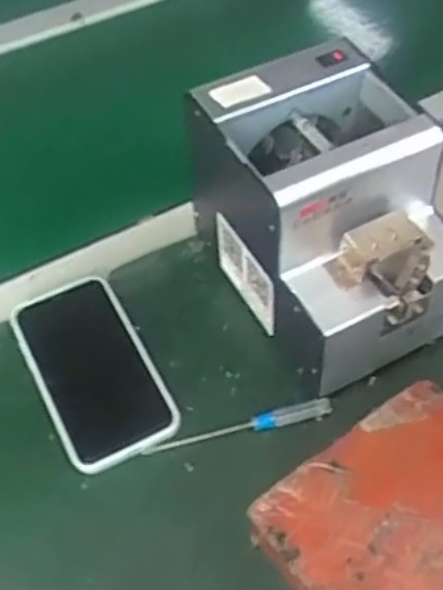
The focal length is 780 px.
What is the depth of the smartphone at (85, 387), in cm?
53.5
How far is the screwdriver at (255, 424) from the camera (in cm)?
51.5
